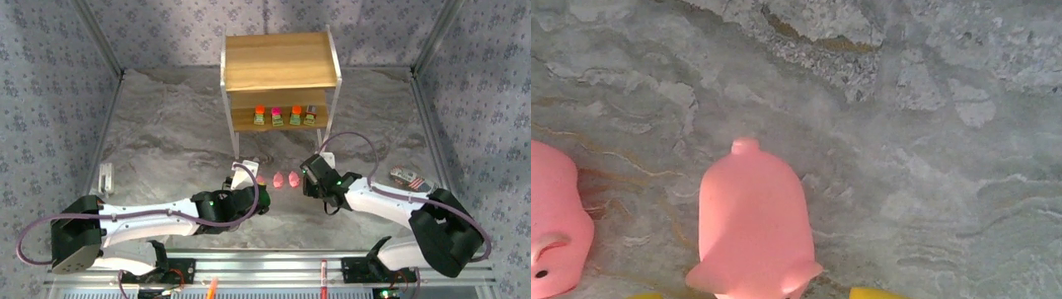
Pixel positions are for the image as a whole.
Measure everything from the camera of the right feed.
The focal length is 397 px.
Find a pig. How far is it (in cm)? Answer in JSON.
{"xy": [752, 230], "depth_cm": 9.6}
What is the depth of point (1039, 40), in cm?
12.1
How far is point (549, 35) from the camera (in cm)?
13.4
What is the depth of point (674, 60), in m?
0.129
